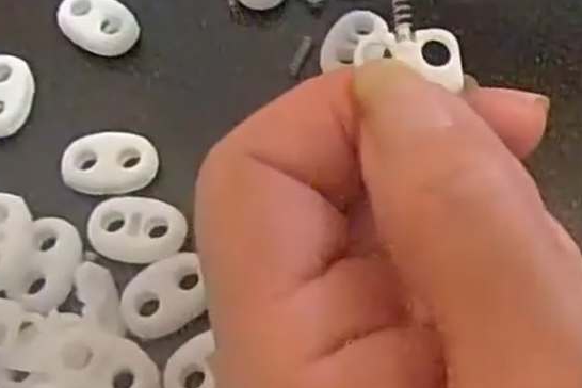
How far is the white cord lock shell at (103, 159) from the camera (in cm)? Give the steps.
Endpoints: (60, 165), (159, 164)
Physical size ≈ 2.4 cm
Size in the image = √((159 - 60)² + (165 - 164)²) = 99 px
Focal length ≈ 840 px
Depth = focal length × physical size / size in the image = 840 × 2.4 / 99 = 20.4 cm
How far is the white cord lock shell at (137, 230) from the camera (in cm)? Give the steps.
Endpoints: (87, 230), (187, 230)
Physical size ≈ 2.3 cm
Size in the image = 187 - 87 = 100 px
Depth = focal length × physical size / size in the image = 840 × 2.3 / 100 = 19.3 cm
